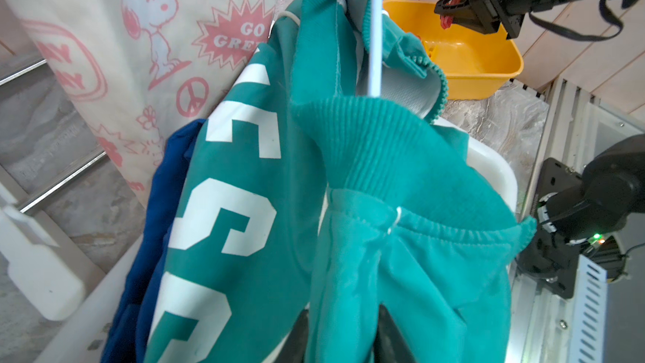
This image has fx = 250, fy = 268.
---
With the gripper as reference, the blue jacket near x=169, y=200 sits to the left.
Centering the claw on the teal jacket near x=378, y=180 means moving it one centimetre to the right and five centimetres up.
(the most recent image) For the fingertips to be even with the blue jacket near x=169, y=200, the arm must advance eight centimetres.
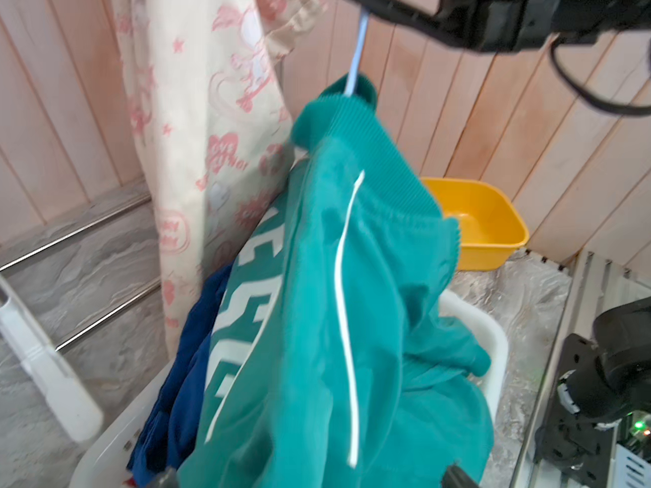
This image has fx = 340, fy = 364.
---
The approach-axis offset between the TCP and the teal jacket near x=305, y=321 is five centimetres.
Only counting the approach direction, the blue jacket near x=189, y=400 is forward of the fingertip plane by fourteen centimetres.
